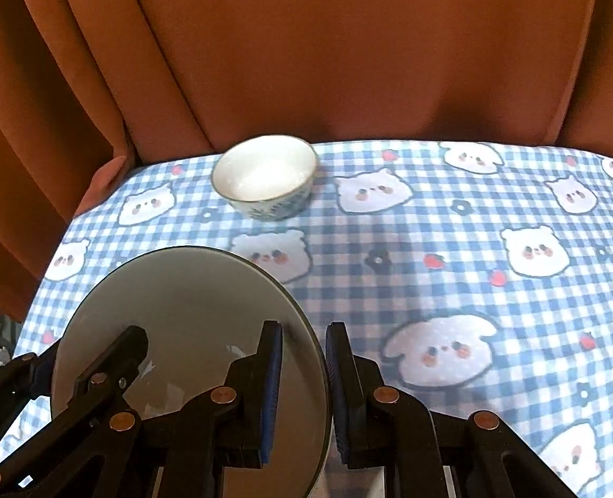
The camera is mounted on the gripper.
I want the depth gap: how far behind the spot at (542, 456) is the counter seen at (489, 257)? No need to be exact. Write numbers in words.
fourteen centimetres
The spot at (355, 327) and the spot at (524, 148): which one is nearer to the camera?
the spot at (355, 327)
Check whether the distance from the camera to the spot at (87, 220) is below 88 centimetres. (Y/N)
Y
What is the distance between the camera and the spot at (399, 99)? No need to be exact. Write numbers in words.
forty-one centimetres
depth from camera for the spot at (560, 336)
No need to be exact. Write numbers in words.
twenty-six centimetres
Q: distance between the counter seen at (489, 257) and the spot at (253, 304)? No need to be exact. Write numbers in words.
thirty-two centimetres
